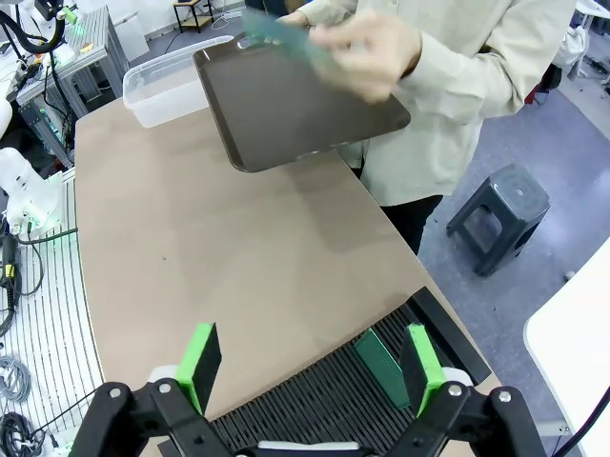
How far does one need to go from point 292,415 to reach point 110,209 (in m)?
0.57

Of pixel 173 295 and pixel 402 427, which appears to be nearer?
pixel 402 427

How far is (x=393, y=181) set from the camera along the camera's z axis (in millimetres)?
696

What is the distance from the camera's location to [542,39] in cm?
34.3

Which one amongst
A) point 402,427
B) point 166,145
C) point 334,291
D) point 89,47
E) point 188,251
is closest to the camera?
point 402,427

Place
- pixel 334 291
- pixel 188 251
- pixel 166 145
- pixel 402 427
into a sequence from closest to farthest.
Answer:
pixel 402 427, pixel 334 291, pixel 188 251, pixel 166 145

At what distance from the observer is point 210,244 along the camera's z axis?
61.9 centimetres

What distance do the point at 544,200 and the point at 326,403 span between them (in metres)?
1.31

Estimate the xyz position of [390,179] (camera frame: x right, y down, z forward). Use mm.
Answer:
(182, -121, 697)

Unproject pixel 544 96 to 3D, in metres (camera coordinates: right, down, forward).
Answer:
(1.734, -1.011, 1.870)

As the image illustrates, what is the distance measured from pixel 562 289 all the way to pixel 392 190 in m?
0.43

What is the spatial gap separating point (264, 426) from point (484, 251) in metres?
1.36

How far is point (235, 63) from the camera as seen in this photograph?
62.4cm

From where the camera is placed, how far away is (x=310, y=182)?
67.9 cm

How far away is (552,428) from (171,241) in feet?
3.07

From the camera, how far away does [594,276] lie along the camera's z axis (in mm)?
538

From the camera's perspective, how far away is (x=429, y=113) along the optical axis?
53.9 centimetres

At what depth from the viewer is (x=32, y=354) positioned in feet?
2.10

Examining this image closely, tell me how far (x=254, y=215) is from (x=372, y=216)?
0.22 metres

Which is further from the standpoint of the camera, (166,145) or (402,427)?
(166,145)

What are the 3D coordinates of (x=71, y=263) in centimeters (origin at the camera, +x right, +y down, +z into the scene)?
(-62.0, 7.1, 76.3)

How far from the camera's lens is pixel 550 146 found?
6.192 ft

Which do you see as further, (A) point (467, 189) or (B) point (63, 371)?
(A) point (467, 189)
